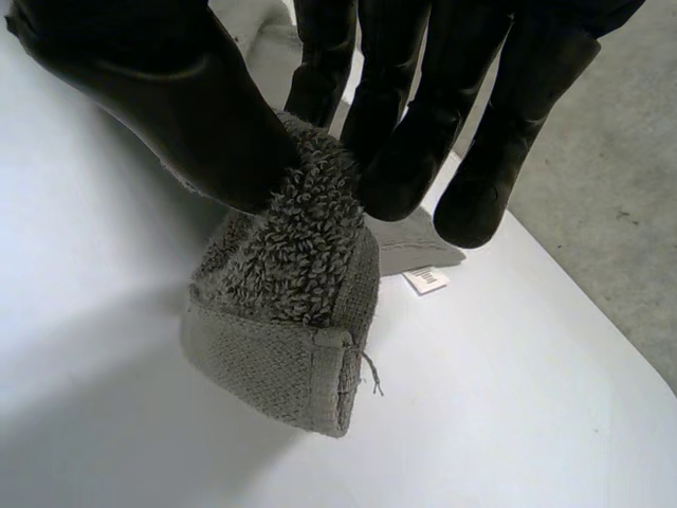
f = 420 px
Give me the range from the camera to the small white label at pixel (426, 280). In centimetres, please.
34.8

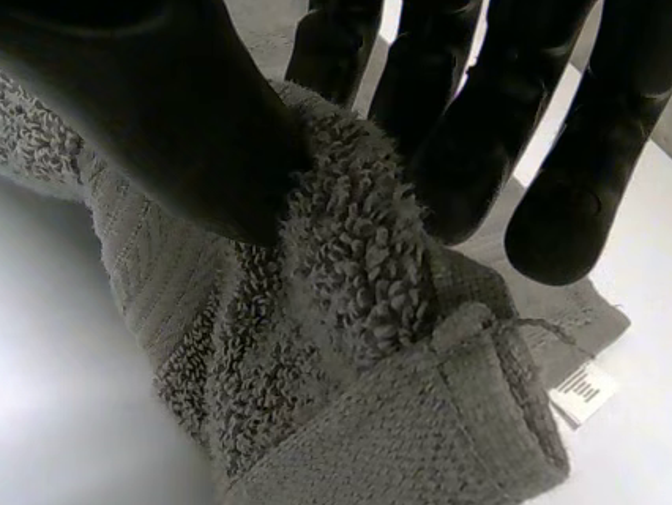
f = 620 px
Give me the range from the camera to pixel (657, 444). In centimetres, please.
30.5

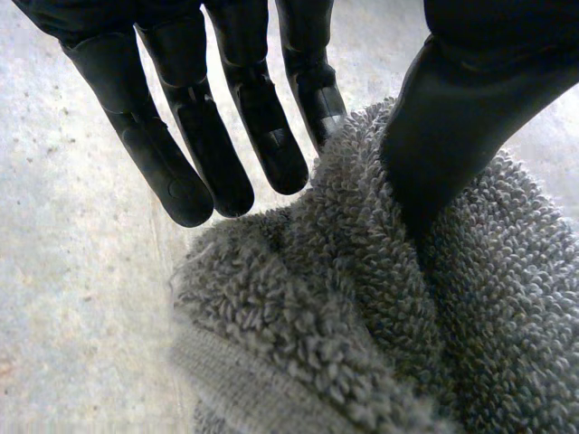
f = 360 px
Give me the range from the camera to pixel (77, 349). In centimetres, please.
56.7

